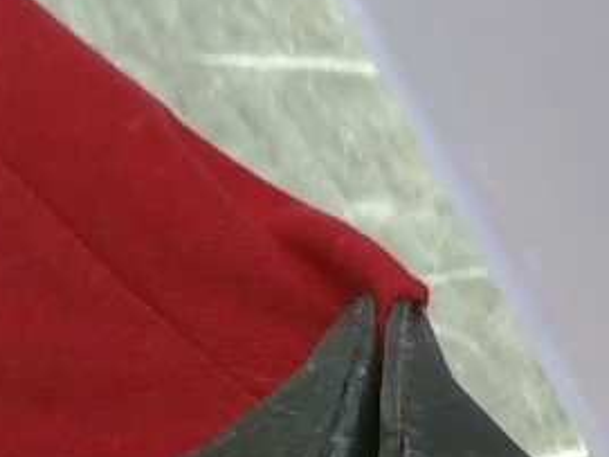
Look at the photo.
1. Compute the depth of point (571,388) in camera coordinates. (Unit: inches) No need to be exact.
approx. 11 inches
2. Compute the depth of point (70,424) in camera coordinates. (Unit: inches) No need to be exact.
approx. 9 inches
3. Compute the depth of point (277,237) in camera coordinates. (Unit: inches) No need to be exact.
approx. 8 inches
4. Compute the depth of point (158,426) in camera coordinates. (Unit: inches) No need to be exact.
approx. 9 inches
